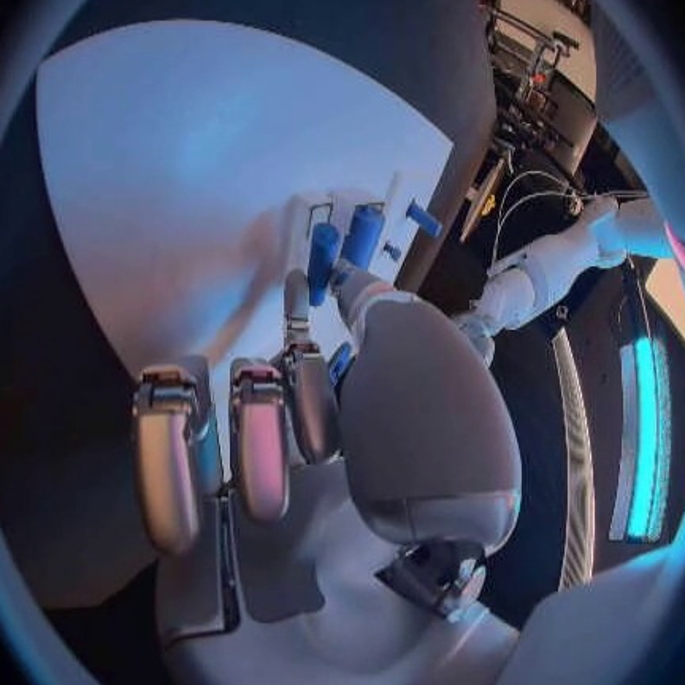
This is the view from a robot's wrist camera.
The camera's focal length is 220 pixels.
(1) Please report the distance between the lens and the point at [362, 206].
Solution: About 5.2 inches.
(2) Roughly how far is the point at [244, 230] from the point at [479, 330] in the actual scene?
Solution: About 16.0 inches.
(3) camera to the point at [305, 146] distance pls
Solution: About 3.7 inches.
